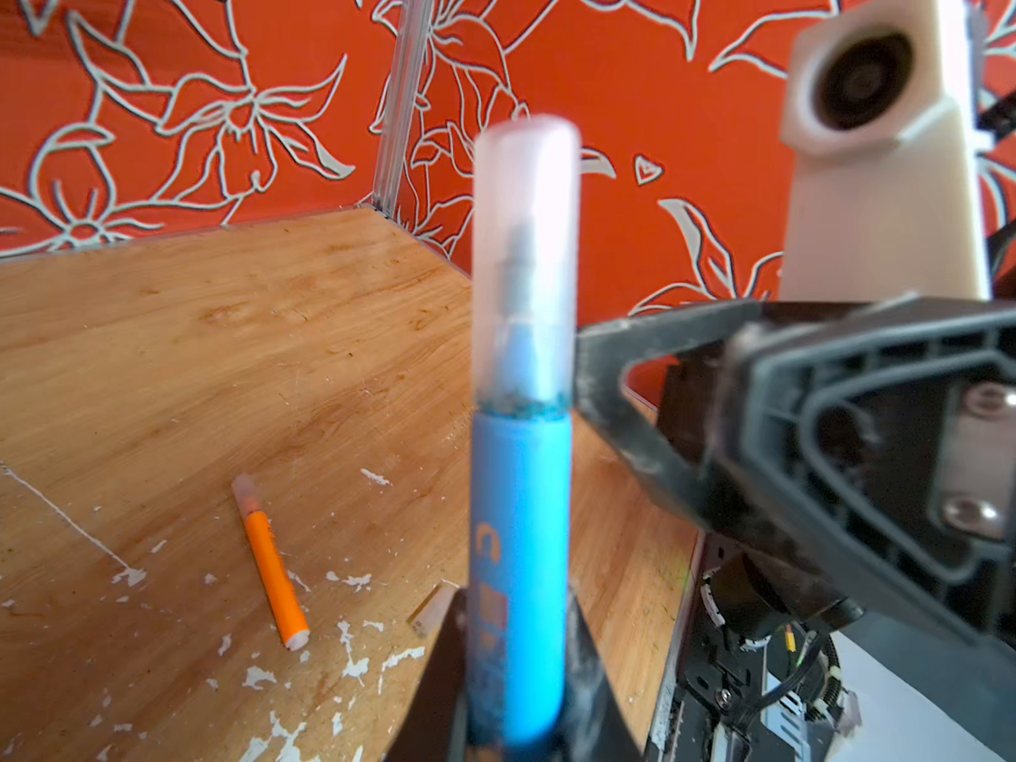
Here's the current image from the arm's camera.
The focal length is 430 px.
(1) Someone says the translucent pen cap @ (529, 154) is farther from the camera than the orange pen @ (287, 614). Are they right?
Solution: no
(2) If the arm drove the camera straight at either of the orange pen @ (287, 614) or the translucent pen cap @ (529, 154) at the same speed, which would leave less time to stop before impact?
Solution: the translucent pen cap
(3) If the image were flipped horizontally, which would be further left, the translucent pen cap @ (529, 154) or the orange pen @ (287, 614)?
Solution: the translucent pen cap
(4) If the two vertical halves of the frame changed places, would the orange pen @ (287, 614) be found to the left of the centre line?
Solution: no
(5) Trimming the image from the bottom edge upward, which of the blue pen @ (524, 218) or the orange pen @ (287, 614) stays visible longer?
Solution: the blue pen
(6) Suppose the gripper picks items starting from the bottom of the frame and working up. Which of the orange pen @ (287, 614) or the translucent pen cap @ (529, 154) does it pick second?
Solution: the translucent pen cap
